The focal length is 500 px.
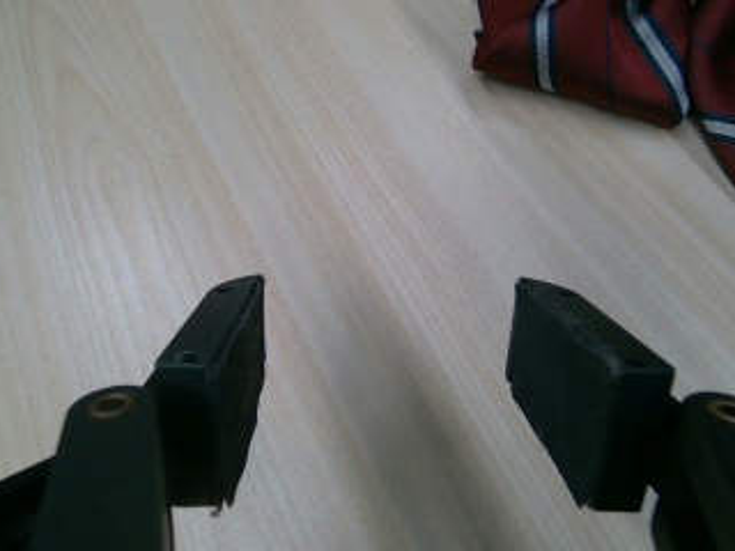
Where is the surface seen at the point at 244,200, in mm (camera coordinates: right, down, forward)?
(-41, -25, 166)

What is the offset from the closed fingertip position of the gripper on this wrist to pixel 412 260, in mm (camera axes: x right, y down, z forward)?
(11, -11, 43)

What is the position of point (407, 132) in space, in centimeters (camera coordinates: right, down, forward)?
(1.3, -4.8, 16.9)

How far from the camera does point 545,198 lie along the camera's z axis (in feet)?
0.52

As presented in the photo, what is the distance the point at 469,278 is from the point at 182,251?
0.304ft

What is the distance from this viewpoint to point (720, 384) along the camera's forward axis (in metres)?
0.14

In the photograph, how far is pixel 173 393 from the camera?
68 mm

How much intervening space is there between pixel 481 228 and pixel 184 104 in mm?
115

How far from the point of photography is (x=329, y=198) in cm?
16.3

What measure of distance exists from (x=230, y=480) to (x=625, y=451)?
58mm

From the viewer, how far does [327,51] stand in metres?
0.18

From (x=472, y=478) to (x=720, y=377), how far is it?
7.3 cm

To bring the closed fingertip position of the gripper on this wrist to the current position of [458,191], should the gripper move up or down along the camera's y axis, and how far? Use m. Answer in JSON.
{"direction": "up", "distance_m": 0.033}

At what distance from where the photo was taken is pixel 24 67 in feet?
0.63

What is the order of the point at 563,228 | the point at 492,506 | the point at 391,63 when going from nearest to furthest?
the point at 492,506 < the point at 563,228 < the point at 391,63

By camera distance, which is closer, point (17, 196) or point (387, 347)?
point (387, 347)

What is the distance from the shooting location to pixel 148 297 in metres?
0.16

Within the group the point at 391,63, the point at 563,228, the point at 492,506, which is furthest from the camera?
the point at 391,63

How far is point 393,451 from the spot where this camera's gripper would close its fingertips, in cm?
5.0

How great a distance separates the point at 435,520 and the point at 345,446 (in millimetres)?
30

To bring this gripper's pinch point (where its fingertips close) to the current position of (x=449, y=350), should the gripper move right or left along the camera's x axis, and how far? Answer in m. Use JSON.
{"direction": "right", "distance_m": 0.021}

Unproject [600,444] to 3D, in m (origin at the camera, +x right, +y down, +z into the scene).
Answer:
(0.033, 0.024, 0.073)

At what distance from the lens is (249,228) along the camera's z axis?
6.39 inches

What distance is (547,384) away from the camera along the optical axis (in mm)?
88

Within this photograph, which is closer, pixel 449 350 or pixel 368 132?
pixel 449 350

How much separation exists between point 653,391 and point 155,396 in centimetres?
6.7
